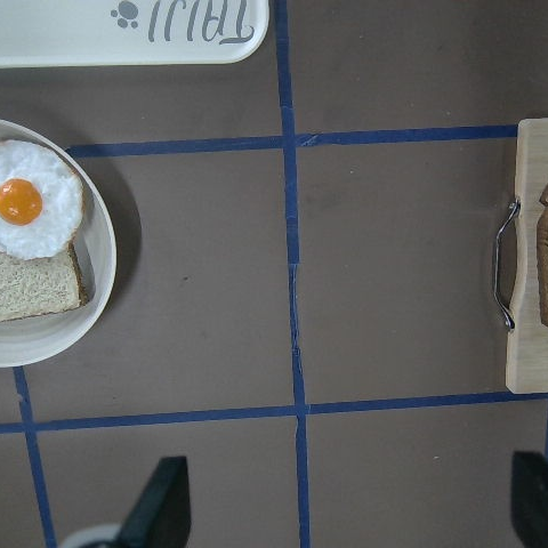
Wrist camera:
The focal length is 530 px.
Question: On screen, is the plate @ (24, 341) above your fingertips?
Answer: yes

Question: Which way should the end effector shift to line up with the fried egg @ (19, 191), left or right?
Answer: left

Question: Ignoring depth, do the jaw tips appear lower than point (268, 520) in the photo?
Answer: no

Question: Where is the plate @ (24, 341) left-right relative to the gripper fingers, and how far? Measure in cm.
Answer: 24.8 centimetres left

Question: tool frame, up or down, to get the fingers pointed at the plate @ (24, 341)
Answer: down

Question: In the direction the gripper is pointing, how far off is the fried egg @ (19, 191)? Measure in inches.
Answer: approximately 9.8 inches

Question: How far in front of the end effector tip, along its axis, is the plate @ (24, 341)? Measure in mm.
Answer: approximately 280 millimetres

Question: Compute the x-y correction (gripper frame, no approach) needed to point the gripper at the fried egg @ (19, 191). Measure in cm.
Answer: 22.9 centimetres left; 9.3 centimetres up

